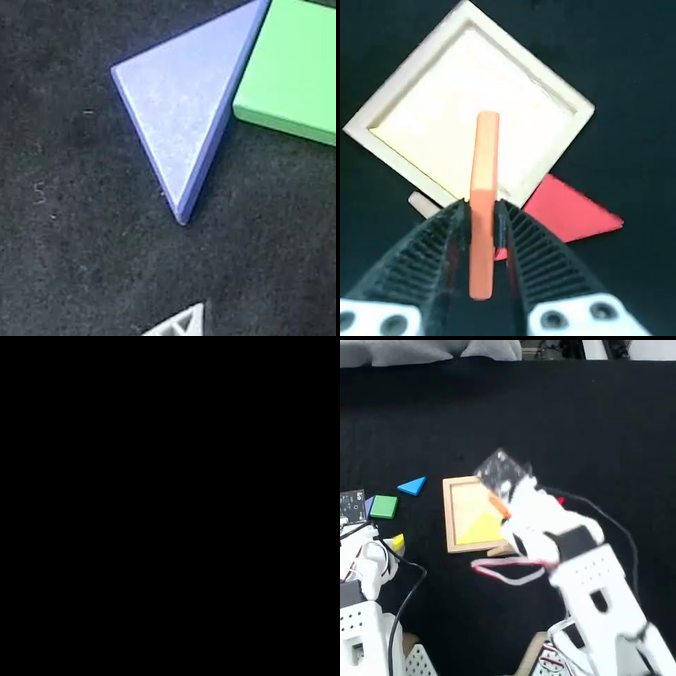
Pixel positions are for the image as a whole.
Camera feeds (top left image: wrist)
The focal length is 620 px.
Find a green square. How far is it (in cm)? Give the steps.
Pixel: (316, 70)
Opposite edges: (297, 135), (334, 8)
Span in the image = √((334 − 297)² + (135 − 8)²) = 132 px
Real span ≈ 3.6 cm
Depth = focal length × real span ÷ span in the image = 620 × 3.6 ÷ 132 = 16.9 cm
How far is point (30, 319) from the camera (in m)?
0.17
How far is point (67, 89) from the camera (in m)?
0.18
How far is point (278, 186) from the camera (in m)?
0.17
